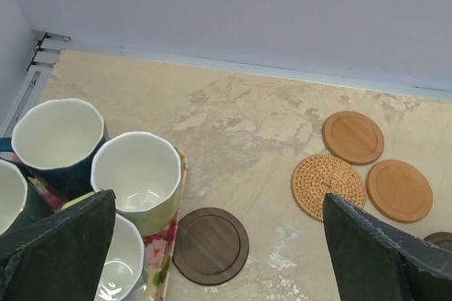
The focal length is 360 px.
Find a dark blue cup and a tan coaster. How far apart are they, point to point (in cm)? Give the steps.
Dark blue cup: pixel (56, 139), depth: about 36.9 cm
Tan coaster: pixel (353, 137), depth: about 51.3 cm
Difference in the image plane: about 35.6 cm
Depth difference = 51.3 - 36.9 = 14.4 cm
Total distance = sqrt(difference in the image plane^2 + depth difference^2) = sqrt(35.6^2 + 14.4^2) = 38.4 cm
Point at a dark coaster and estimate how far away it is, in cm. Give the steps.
Pixel: (210, 253)
Edges: (205, 285), (219, 208)
Size in pixels = sqrt((219 - 205)^2 + (285 - 208)^2) = 78 px
Physical size: about 8.8 cm
Distance from the camera = focal length * physical size / size in pixels = 360 * 8.8 / 78 = 40.6 cm
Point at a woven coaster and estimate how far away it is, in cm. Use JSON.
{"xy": [322, 174], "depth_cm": 47.6}
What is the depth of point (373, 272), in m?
0.096
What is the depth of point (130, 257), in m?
0.359
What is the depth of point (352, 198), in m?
0.463
